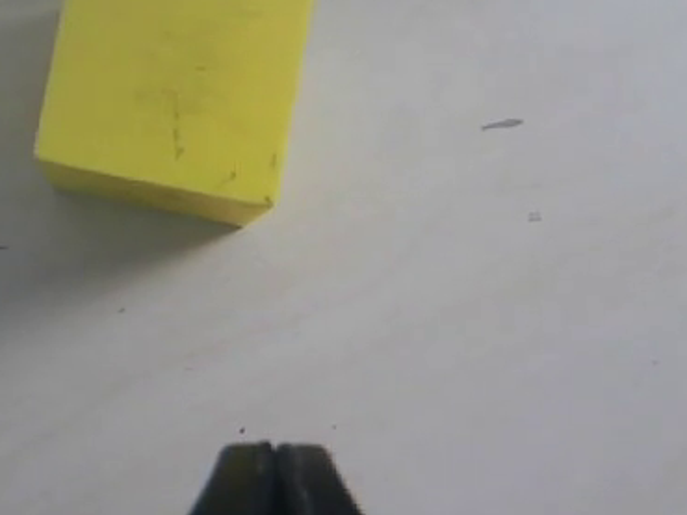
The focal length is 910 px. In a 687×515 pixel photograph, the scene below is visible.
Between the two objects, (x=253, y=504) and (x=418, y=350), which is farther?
(x=418, y=350)

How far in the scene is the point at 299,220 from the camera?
292 mm

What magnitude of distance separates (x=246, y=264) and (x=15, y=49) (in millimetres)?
97

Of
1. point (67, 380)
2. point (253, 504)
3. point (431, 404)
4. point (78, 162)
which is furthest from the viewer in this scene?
point (431, 404)

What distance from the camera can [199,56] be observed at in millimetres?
228

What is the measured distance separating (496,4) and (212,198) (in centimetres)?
13.3

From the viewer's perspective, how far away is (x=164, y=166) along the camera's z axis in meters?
0.225

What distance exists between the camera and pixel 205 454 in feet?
0.923

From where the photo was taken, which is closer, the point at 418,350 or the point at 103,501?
the point at 103,501

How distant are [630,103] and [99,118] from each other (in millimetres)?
184

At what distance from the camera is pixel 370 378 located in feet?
0.964

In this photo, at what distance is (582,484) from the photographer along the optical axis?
1.006 ft

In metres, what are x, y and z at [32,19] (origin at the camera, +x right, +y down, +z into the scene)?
(-0.096, -0.073, 0.278)

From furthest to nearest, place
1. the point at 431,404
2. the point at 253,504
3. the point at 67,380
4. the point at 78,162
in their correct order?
the point at 431,404 → the point at 67,380 → the point at 78,162 → the point at 253,504

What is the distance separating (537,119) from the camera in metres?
0.311

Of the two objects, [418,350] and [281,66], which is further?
[418,350]

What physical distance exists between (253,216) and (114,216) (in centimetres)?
5.1

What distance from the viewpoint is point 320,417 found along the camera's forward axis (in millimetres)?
290

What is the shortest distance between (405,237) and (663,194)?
0.297 feet

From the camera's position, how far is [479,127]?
12.07 inches

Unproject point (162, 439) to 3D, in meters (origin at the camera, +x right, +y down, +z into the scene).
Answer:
(-0.056, 0.056, 0.279)

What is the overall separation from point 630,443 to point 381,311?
9.4 centimetres

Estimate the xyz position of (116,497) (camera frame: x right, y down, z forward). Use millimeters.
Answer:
(-70, 73, 275)
